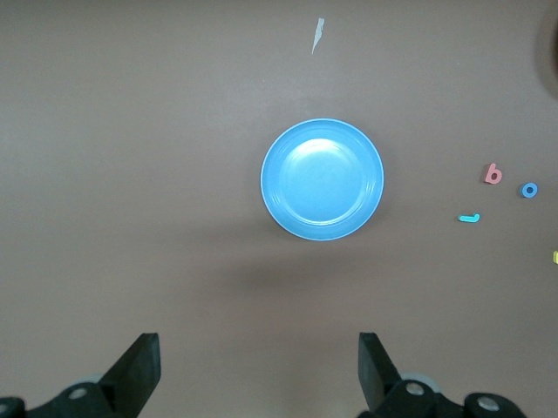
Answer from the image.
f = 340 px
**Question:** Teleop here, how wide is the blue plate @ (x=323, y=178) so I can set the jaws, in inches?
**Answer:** Around 7.8 in

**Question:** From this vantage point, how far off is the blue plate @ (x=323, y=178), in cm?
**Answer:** Around 55.9 cm

